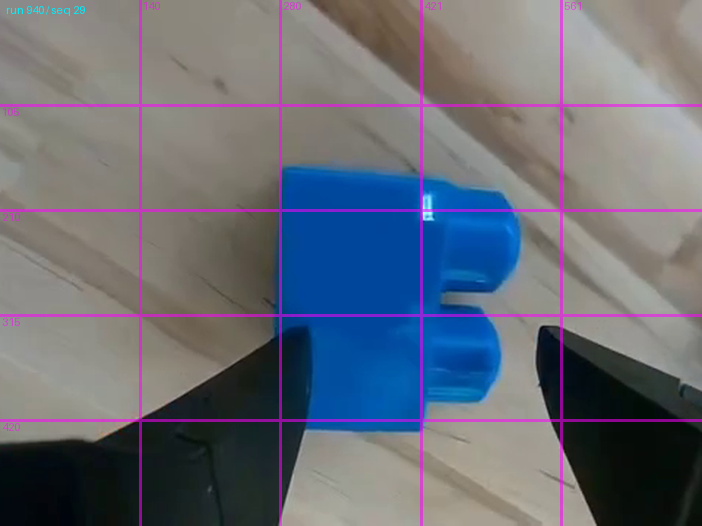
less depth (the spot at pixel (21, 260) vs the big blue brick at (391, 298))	The big blue brick at (391, 298)
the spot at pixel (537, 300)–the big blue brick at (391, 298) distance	6 cm
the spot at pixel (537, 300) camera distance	14 cm
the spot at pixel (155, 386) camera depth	15 cm
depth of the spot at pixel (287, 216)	11 cm
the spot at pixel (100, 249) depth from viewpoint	14 cm
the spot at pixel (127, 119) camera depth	13 cm
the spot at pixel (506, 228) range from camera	11 cm
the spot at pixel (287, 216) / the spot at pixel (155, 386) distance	8 cm
